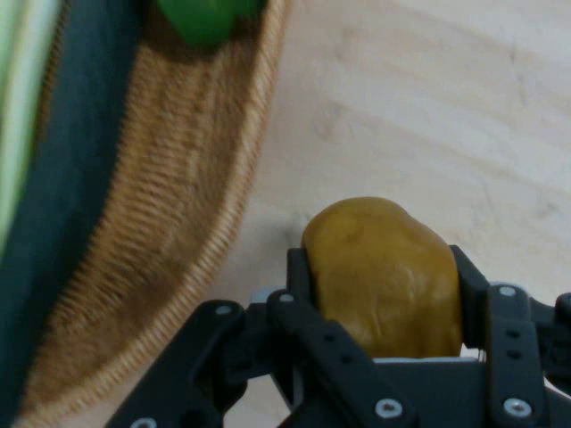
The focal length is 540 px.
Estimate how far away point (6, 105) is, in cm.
27.9
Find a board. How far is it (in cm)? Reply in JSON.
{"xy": [445, 106], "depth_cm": 31.9}
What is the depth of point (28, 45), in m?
0.287
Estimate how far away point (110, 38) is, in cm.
27.9
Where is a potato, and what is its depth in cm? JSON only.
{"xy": [383, 272], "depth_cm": 16.4}
